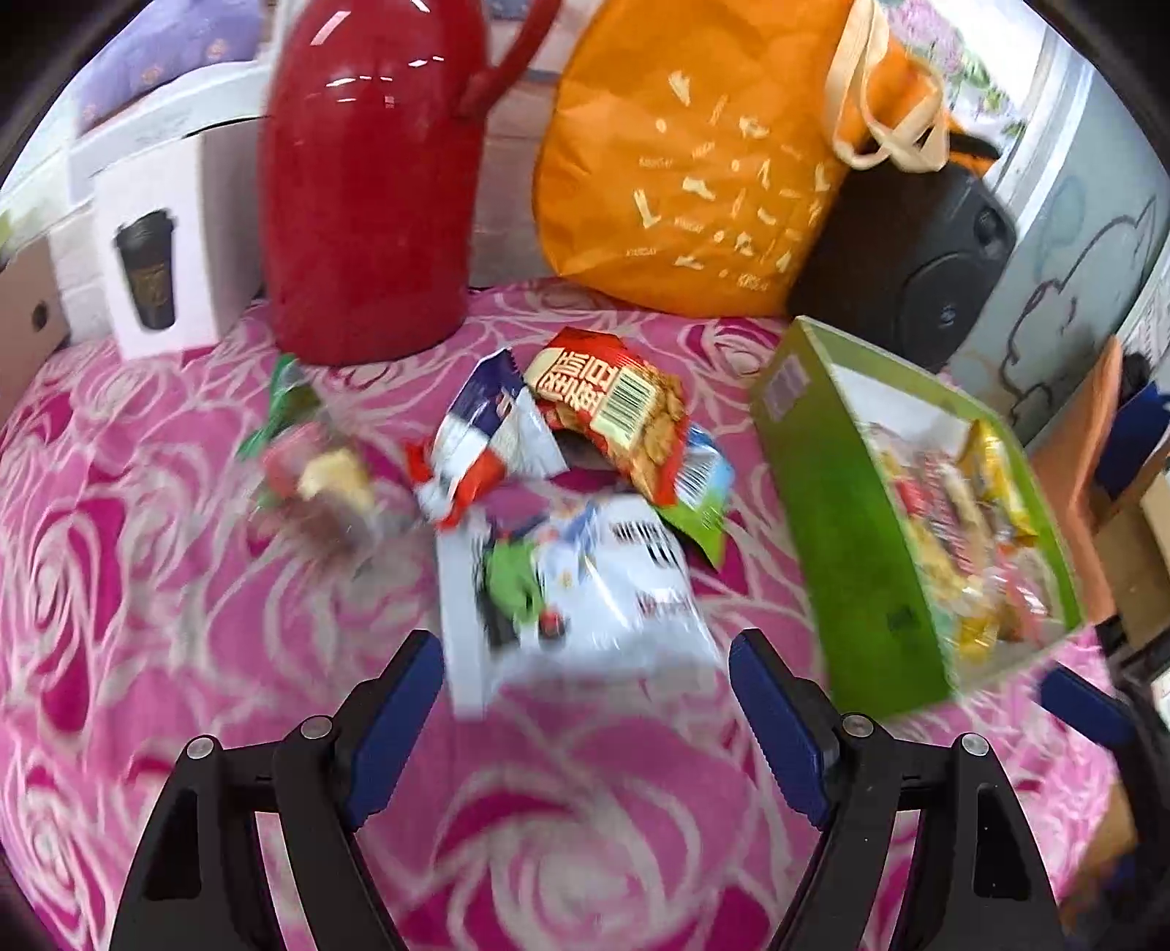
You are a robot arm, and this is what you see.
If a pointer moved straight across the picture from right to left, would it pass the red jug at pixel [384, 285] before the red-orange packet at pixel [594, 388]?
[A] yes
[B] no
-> B
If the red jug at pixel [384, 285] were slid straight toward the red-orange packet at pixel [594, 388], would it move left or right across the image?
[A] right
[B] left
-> A
